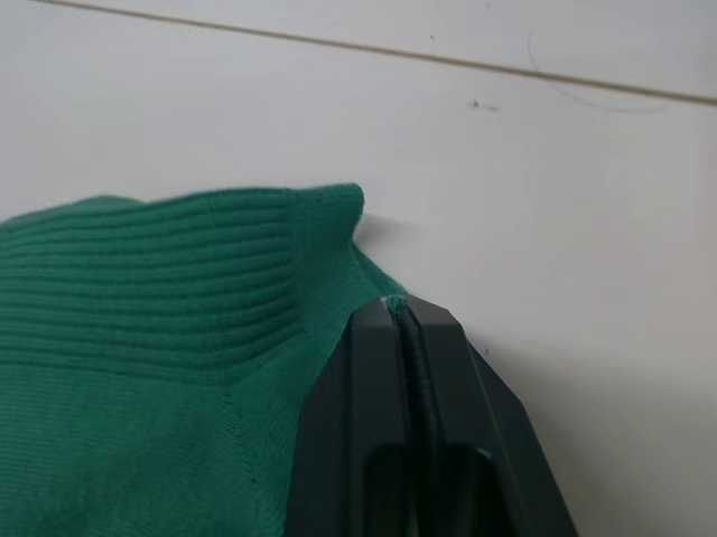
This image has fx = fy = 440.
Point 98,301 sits 10.0 cm from the camera.
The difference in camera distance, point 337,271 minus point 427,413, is 4.7 cm.
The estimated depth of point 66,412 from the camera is 9.7 cm.
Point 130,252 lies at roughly 9.9 cm from the camera.
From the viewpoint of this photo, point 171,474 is 8.9 cm away.
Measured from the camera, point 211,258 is 9.6 cm away.
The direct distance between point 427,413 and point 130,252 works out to 7.5 cm.
